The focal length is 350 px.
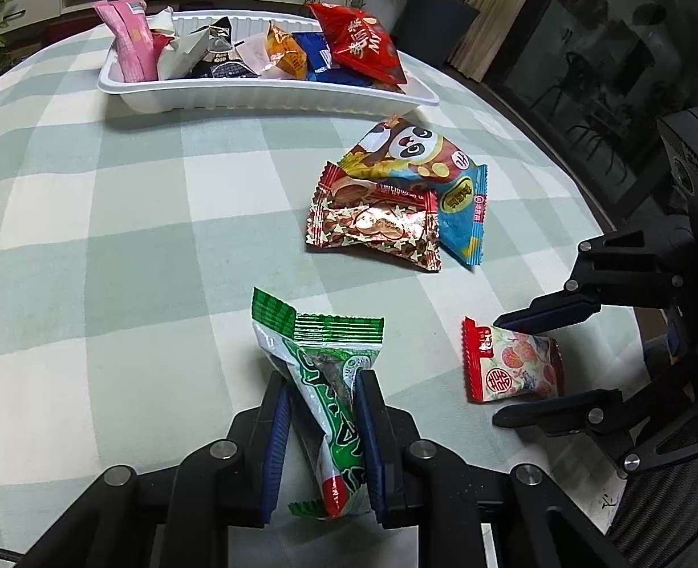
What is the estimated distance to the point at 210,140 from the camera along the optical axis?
0.651 ft

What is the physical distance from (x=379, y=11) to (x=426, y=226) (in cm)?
204.7

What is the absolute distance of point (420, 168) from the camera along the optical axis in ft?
0.613

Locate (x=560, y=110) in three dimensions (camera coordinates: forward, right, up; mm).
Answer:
(2136, 1668, 1341)

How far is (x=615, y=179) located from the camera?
6.248 feet

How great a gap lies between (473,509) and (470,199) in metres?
0.173

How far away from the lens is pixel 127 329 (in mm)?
119

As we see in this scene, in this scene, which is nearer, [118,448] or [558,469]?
[118,448]

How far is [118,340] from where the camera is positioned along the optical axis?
0.116m

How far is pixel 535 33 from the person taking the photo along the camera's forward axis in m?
1.877

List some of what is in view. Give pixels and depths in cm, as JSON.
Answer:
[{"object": "long white tray", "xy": [269, 93], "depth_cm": 21.6}, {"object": "blue panda bag", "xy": [452, 184], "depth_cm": 19.0}, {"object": "brown star-print packet", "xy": [372, 227], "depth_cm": 17.7}, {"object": "green-and-white packet", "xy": [326, 384], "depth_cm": 10.6}, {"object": "round table", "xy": [47, 247], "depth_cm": 12.1}]

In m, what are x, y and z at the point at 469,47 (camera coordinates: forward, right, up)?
(1.981, 0.879, 1.666)

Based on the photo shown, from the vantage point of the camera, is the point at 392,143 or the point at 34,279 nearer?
the point at 34,279

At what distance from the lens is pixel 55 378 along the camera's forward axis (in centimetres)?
9.6

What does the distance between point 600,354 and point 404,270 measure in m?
0.167

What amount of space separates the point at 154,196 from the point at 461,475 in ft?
0.592

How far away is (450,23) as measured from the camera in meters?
1.634

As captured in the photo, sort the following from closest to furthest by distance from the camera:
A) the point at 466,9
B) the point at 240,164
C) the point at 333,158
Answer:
the point at 240,164, the point at 333,158, the point at 466,9
